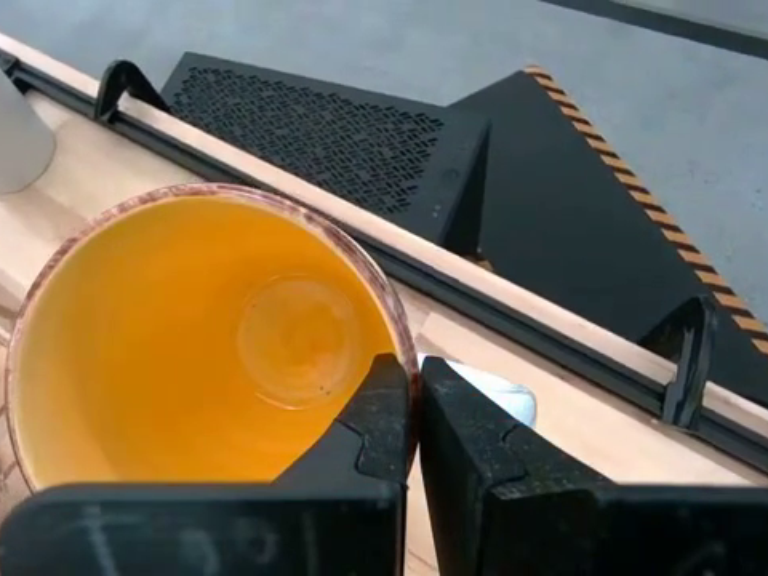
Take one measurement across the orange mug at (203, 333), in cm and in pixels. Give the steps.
Physical size ~ 8.2 cm
Opposite edges: (11, 340), (406, 327)
Size in pixels = sqrt((406 - 11)**2 + (340 - 327)**2) = 395 px
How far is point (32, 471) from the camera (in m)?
0.106
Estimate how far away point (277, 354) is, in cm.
15.4
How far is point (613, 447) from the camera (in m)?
0.374
